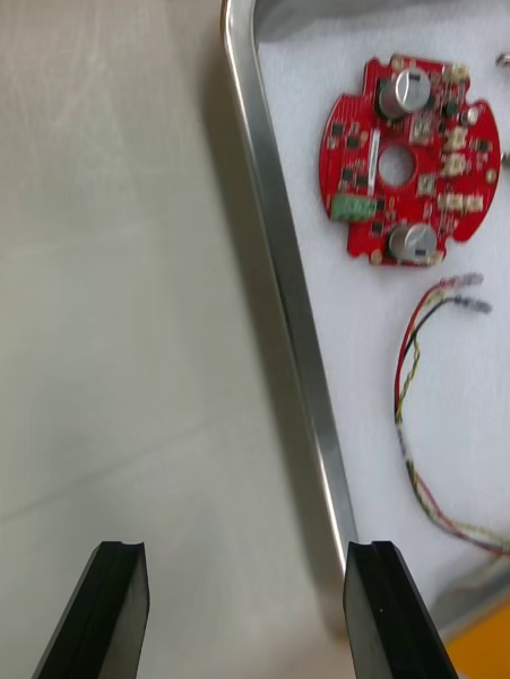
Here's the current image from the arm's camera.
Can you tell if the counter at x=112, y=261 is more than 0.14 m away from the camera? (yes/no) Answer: yes
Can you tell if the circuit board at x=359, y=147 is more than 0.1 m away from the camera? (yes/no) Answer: yes
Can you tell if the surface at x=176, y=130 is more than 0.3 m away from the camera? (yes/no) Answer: no
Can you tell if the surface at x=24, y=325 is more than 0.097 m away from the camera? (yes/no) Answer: yes
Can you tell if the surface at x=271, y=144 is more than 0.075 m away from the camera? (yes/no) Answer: yes
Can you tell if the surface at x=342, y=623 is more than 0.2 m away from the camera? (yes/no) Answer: yes
